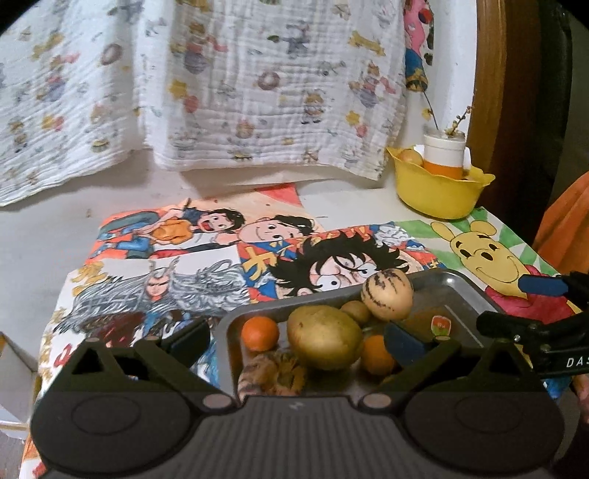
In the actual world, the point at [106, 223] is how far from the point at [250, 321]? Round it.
about 37 centimetres

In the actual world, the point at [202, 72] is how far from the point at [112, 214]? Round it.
about 30 centimetres

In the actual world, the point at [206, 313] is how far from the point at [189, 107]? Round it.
about 28 centimetres

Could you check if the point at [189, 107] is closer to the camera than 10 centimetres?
no

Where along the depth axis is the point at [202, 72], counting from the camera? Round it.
about 31 centimetres

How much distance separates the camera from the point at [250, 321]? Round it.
about 24 centimetres

